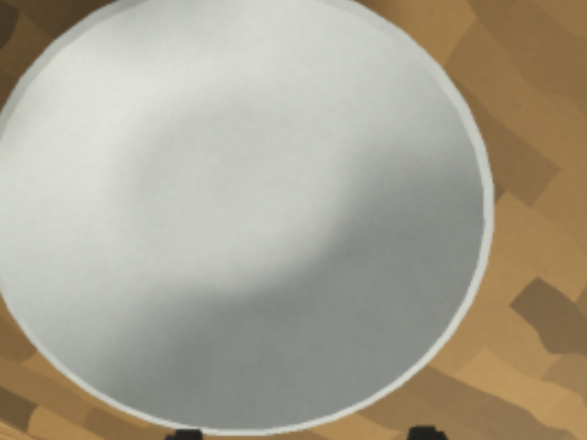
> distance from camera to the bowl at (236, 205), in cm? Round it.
Its depth is about 18cm.
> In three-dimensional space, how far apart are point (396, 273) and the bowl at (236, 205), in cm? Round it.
They're about 6cm apart.
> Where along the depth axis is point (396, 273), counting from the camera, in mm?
188mm or so.
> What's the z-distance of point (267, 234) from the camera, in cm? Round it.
I'd say 19cm.
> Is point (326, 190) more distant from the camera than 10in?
no
